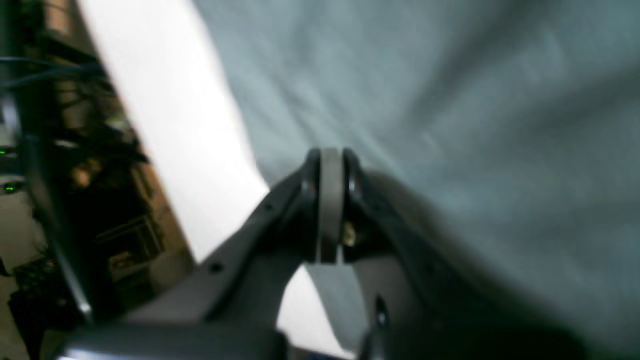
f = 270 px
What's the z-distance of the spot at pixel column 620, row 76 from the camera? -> Approx. 69 millimetres
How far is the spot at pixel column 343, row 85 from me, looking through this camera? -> Approx. 122 millimetres
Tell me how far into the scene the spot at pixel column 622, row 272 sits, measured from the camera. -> Approx. 79 millimetres
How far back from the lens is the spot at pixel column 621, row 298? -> Approx. 80 millimetres
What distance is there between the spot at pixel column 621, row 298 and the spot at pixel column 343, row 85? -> Approx. 121 millimetres
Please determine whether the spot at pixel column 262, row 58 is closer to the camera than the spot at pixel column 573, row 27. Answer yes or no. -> No
